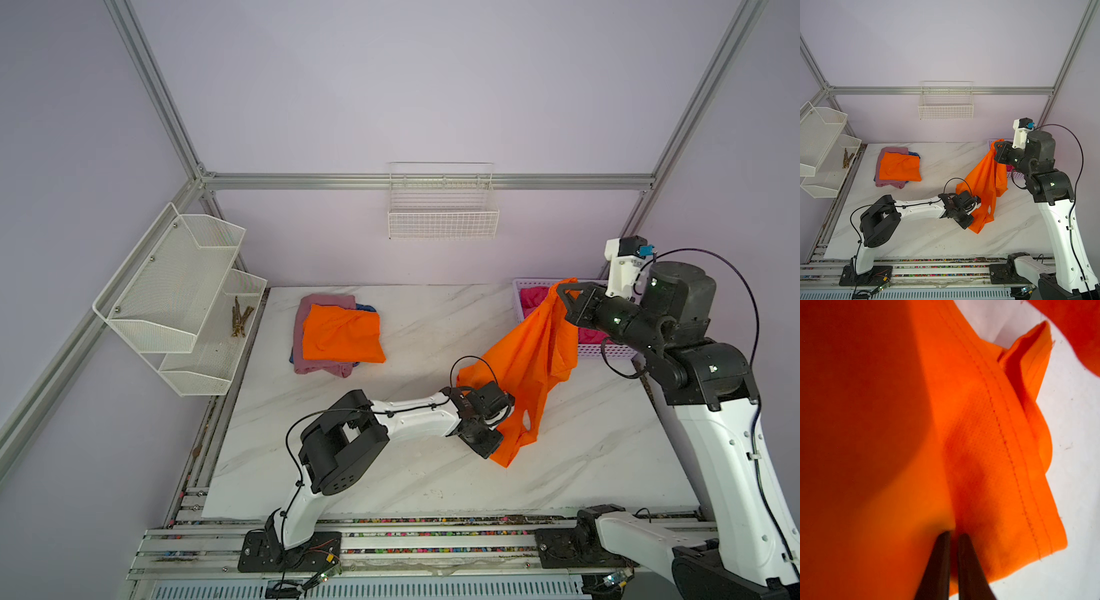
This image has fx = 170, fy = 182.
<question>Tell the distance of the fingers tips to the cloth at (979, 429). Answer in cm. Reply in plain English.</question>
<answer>That's about 6.1 cm.</answer>
